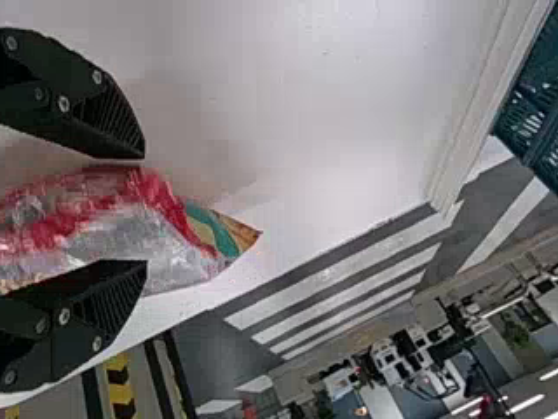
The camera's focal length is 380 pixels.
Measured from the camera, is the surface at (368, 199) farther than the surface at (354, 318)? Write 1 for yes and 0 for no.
0
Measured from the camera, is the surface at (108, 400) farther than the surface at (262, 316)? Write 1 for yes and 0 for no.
0
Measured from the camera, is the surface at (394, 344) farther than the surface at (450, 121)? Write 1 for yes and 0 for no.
1
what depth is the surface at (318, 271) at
about 3.11 m
